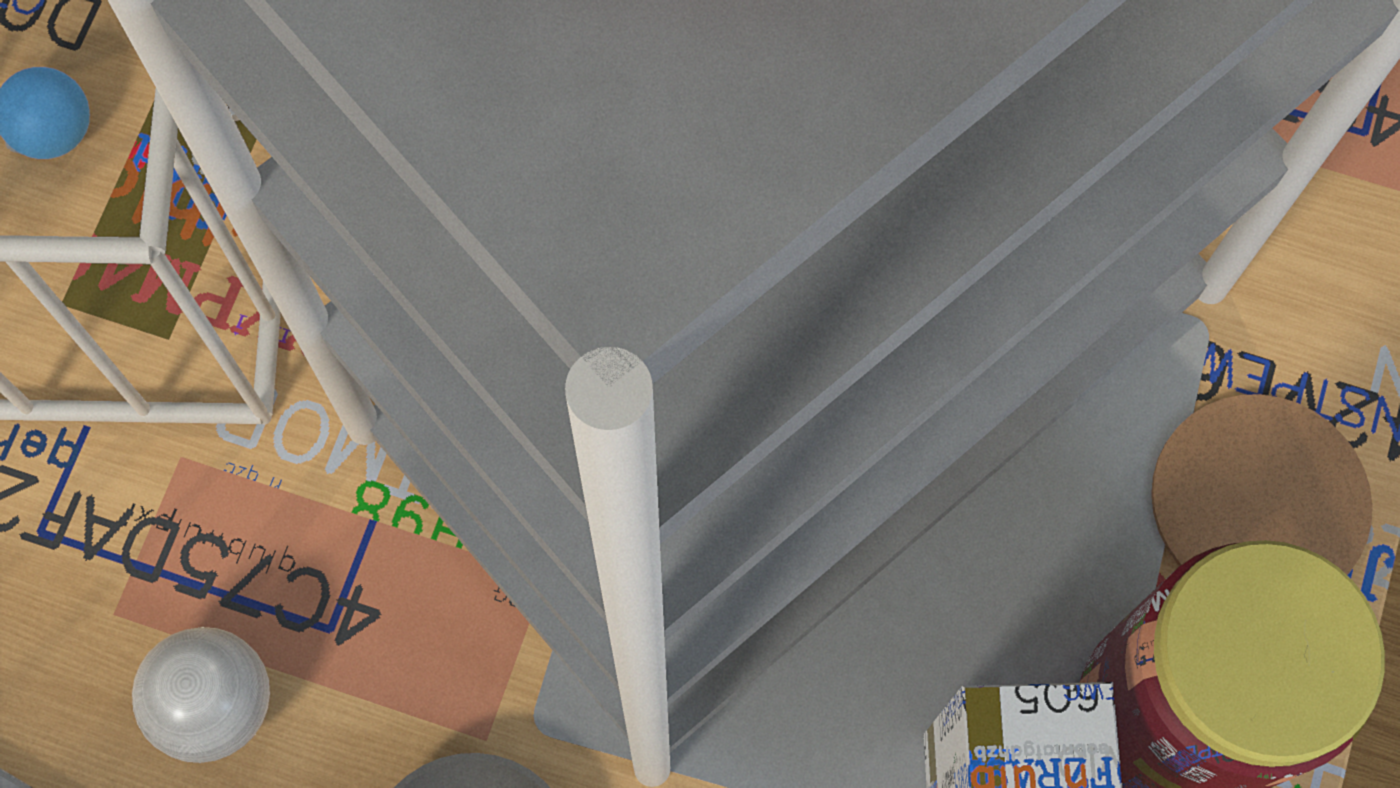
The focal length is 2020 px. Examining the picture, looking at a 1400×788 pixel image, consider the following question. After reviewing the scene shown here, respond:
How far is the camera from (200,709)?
829 millimetres

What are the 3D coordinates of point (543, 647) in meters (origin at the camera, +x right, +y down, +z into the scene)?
(-0.069, 0.112, 0.892)

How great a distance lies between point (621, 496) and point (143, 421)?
0.563m

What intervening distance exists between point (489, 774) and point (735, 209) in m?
0.535

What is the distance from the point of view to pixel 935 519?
35.21 inches

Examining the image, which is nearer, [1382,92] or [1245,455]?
[1245,455]

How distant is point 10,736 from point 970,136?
558mm

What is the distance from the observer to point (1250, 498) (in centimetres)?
91.0

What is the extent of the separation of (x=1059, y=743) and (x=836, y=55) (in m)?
0.430

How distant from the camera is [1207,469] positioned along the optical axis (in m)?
0.914

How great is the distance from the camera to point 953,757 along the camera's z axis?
2.580 ft

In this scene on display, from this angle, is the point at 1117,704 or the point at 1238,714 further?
the point at 1117,704

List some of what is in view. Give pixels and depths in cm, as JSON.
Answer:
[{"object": "jar", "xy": [1241, 670], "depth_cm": 73.6}]

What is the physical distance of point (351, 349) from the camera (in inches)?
30.62

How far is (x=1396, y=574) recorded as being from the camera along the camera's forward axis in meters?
1.616

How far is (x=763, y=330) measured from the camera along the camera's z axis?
505mm

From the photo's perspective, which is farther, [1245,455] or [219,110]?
[1245,455]

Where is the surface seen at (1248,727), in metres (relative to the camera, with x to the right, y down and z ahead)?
(0.198, 0.120, 0.730)
